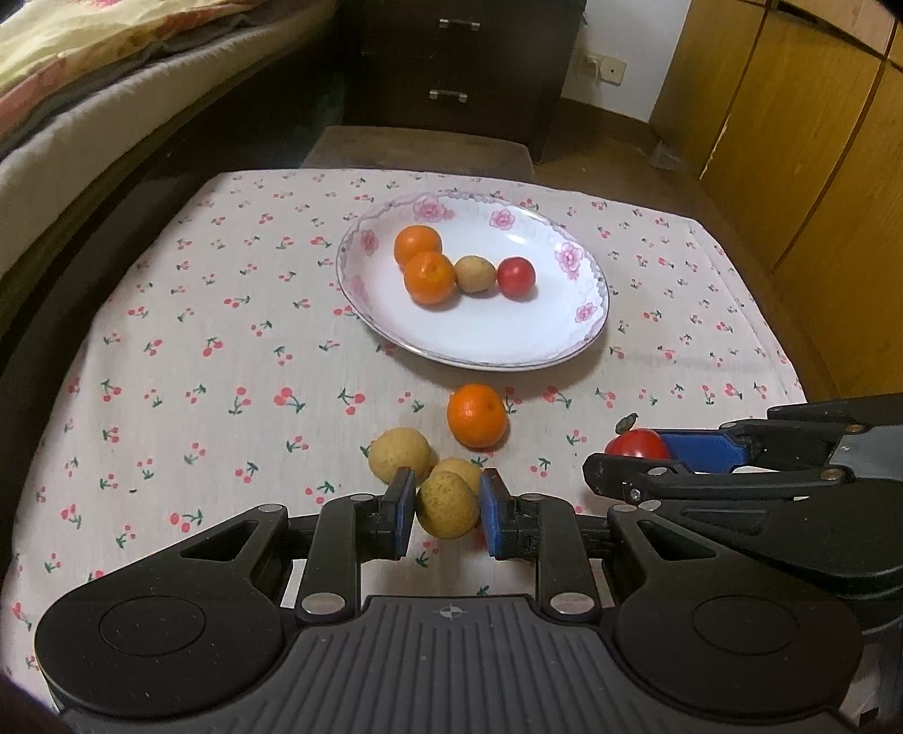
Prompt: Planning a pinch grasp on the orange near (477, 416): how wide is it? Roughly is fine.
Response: 3 centimeters wide.

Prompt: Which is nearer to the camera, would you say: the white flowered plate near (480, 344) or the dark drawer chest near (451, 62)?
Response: Closer: the white flowered plate

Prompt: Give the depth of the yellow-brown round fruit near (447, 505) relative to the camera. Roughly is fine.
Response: The depth is 14 centimeters.

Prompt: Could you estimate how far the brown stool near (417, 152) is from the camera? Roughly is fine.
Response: Roughly 46 centimeters.

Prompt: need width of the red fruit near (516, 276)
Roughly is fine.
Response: Around 3 centimeters across.

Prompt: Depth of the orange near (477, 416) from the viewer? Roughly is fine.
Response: Looks like 22 centimeters.

